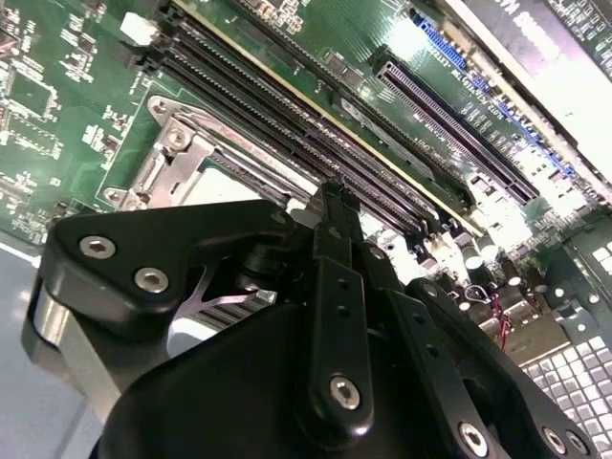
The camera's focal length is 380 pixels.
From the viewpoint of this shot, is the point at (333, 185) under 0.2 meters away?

yes

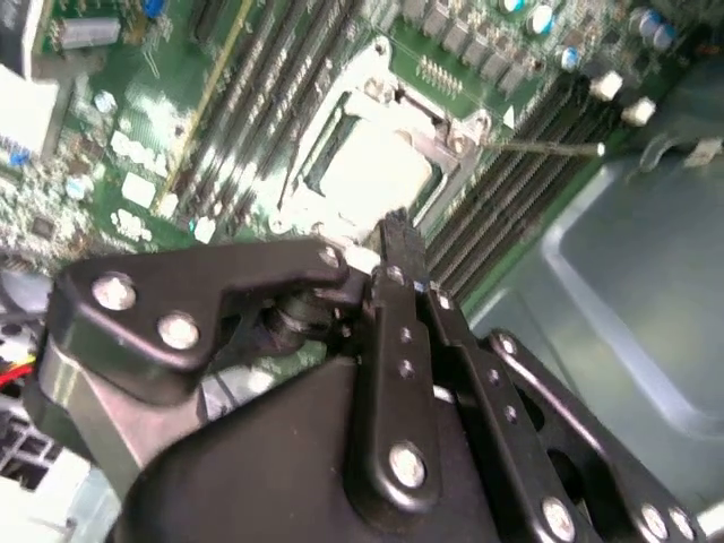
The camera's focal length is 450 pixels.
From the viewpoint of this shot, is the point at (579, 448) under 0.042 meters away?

no

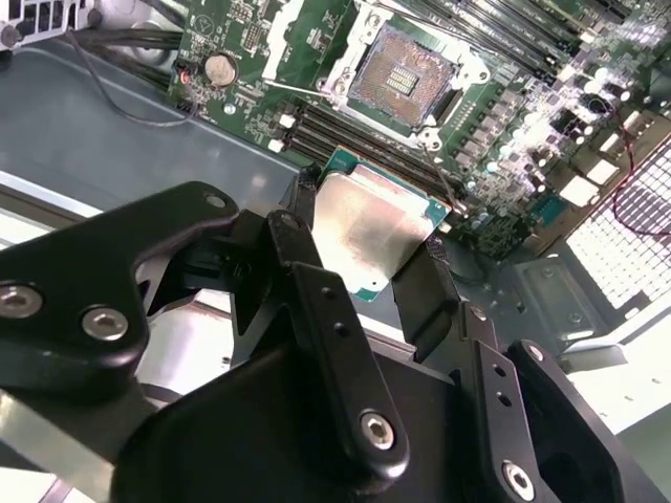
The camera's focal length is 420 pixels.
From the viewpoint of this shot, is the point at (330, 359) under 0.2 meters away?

yes

